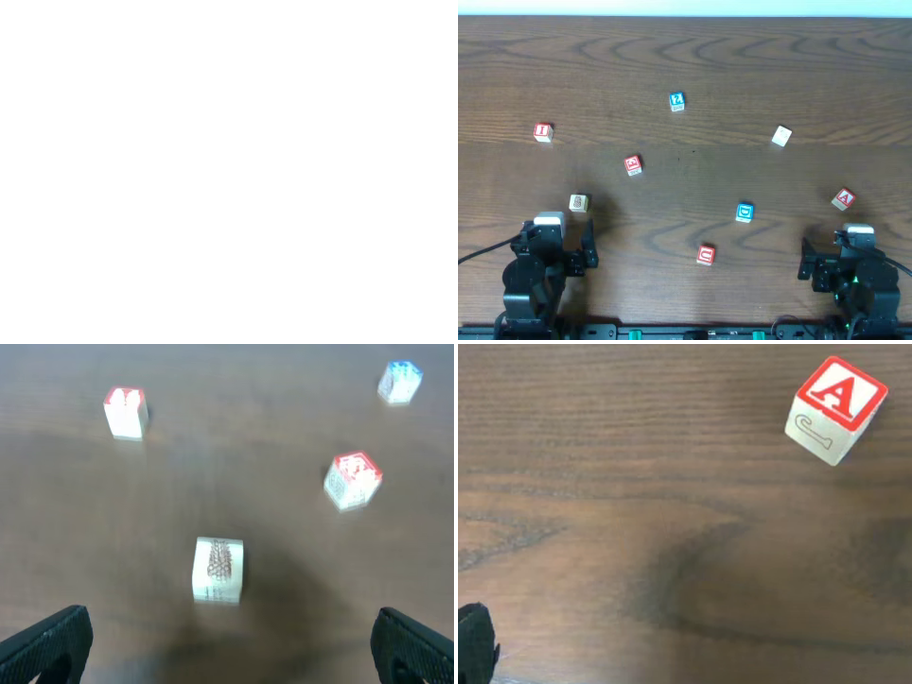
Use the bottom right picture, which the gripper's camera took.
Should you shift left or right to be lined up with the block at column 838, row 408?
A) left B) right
B
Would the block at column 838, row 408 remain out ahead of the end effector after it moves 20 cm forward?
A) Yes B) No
B
